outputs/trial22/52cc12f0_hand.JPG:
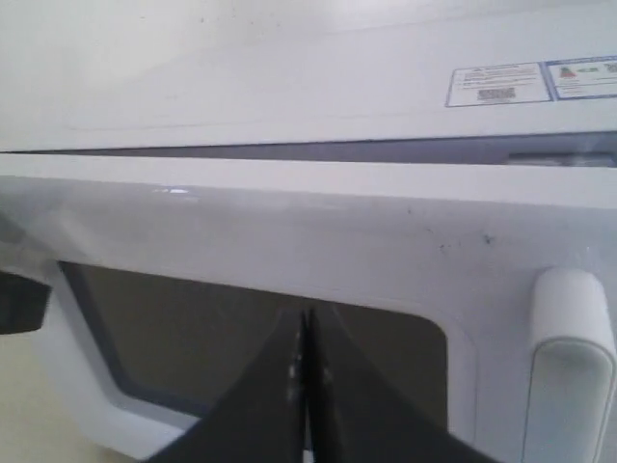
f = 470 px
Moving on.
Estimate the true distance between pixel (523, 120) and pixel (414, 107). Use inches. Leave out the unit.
2.1
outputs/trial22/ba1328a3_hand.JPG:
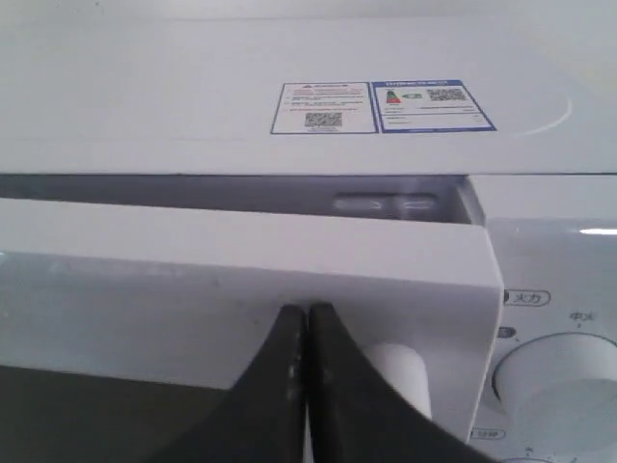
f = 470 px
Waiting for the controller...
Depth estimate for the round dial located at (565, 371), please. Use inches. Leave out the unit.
6.1
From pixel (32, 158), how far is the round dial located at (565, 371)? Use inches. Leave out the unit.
7.9
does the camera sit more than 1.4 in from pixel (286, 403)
yes
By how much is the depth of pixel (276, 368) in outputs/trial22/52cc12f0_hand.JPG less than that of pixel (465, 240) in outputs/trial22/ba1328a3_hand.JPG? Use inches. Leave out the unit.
1.6
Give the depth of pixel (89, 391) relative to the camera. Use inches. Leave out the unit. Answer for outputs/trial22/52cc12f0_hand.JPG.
13.6
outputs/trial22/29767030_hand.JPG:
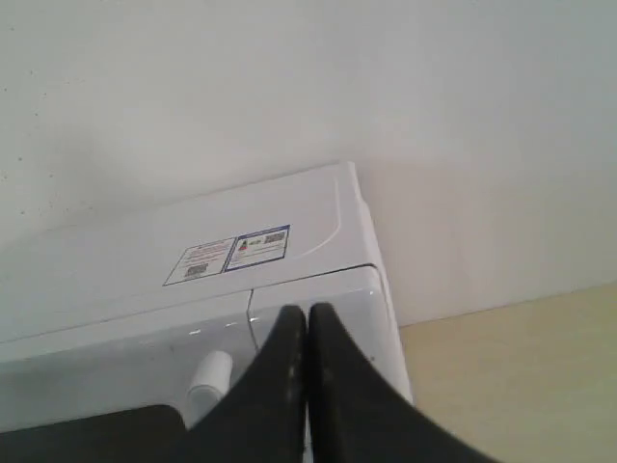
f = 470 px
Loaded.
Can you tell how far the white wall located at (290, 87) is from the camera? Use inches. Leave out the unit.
21.3
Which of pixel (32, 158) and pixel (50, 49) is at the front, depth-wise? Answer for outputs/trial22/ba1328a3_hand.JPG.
pixel (32, 158)
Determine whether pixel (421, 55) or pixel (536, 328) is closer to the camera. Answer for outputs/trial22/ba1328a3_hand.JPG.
pixel (536, 328)
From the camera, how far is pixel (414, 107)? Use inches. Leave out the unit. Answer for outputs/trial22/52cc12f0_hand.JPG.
9.1
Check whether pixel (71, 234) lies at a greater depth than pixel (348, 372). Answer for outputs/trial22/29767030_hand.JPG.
yes
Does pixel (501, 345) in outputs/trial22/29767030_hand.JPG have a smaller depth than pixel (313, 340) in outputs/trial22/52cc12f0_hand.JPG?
no
